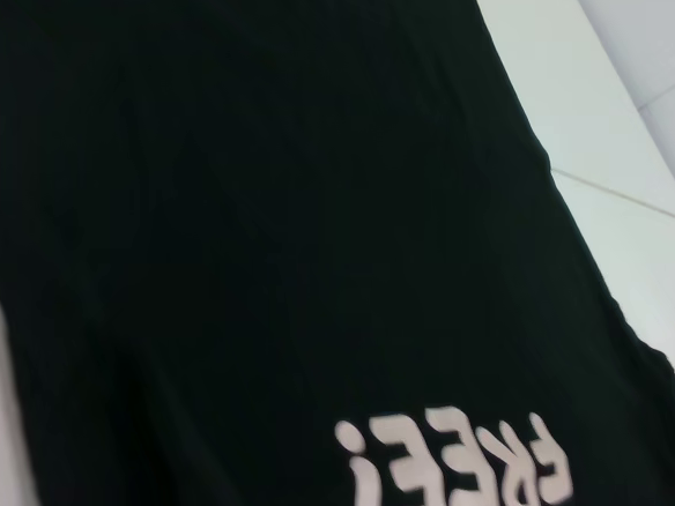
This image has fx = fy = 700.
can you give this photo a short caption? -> a dark piece of fabric with light printed lettering lies on a pale surface.
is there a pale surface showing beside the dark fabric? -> yes, a pale surface shows beside it.
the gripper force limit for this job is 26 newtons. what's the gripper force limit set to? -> it's set to 26 newtons.
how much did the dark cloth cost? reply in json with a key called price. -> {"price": "can't tell from the photo"}
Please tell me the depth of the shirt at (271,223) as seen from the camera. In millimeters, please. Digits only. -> 338
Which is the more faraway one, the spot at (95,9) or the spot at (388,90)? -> spot at (388,90)
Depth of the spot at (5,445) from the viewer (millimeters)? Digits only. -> 213
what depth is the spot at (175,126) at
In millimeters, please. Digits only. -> 326
